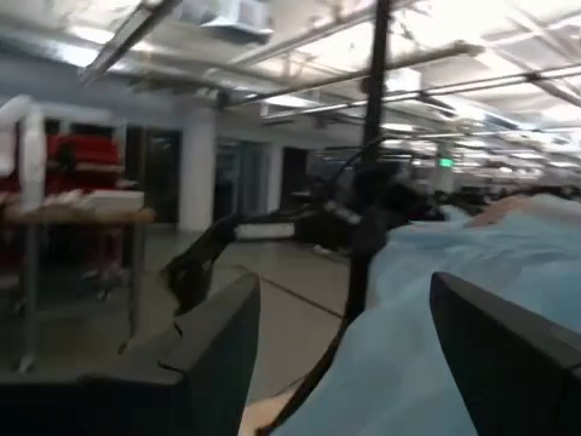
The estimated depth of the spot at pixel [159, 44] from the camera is 4.719 m.
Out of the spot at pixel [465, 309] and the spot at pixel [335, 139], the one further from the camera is the spot at pixel [335, 139].
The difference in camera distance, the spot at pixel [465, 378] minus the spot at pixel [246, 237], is -0.555 m.
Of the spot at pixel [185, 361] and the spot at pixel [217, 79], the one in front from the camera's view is the spot at pixel [185, 361].
